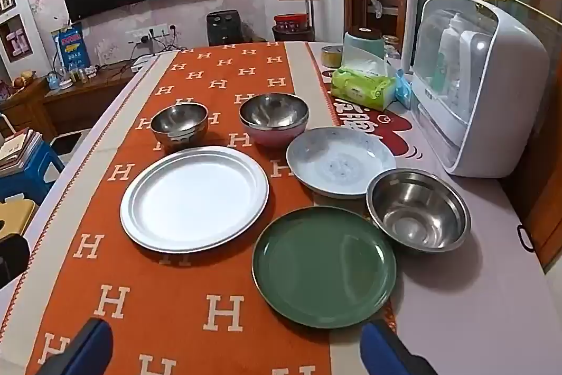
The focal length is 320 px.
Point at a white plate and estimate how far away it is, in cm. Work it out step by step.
Pixel: (198, 198)
Endpoints: (120, 214), (268, 185)
Span in the image = sqrt((268 - 120)**2 + (214 - 185)**2) = 151 px
True span ~ 22.6 cm
Distance = focal length * true span / span in the image = 320 * 22.6 / 151 = 47.9 cm
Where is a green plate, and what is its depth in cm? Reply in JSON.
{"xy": [324, 267], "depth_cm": 38.0}
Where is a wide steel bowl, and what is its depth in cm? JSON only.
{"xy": [268, 110], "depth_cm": 55.7}
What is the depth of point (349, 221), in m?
0.412
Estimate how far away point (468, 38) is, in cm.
31.8
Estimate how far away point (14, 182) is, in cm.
117.1
